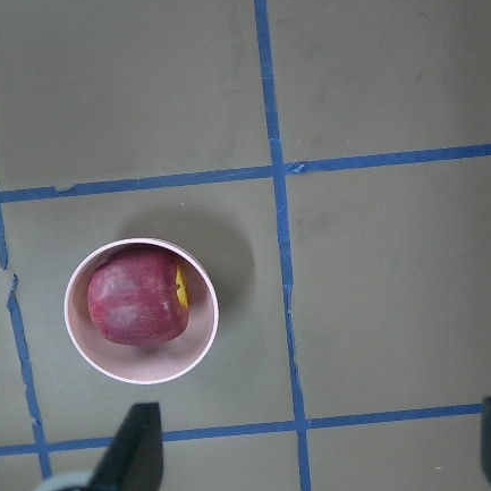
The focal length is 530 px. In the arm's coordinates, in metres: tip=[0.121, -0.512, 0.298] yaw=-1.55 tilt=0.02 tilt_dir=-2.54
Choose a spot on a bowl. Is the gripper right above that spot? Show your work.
Bowl: at (159, 363)
Where the gripper would land: (291, 247)
Offset right in the picture ≈ -0.113 m
Offset up in the picture ≈ -0.091 m
Picture right, in the arm's axes = (cos(yaw), sin(yaw)) = (cos(-1.55), sin(-1.55)) = (0.021, -1.000)
Picture up, in the arm's axes = (-sin(yaw), cos(yaw)) = (1.000, 0.021)
Move = offset right * picture right + offset up * picture up = -0.113 * (0.021, -1.000) + (-0.091) * (1.000, 0.021) = (-0.093, 0.111) m
Goal = tip + move = (0.121, -0.512) + (-0.093, 0.111) = (0.028, -0.401) m
Length of the move = sqrt((-0.093)^2 + 0.111^2) = 0.145 m
Lined up (within 0.02 m)? 0.145 >= 0.02, so no
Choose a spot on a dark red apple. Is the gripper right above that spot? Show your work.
Dark red apple: at (136, 289)
Where the gripper would land: (291, 247)
Offset right in the picture ≈ -0.117 m
Offset up in the picture ≈ -0.018 m
Picture right, in the arm's axes = (cos(yaw), sin(yaw)) = (cos(-1.55), sin(-1.55)) = (0.021, -1.000)
Picture up, in the arm's axes = (-sin(yaw), cos(yaw)) = (1.000, 0.021)
Move = offset right * picture right + offset up * picture up = -0.117 * (0.021, -1.000) + (-0.018) * (1.000, 0.021) = (-0.020, 0.117) m
Goal = tip + move = (0.121, -0.512) + (-0.020, 0.117) = (0.101, -0.395) m
Length of the move = sqrt((-0.020)^2 + 0.117^2) = 0.119 m
Lined up (within 0.02 m)? 0.119 >= 0.02, so no
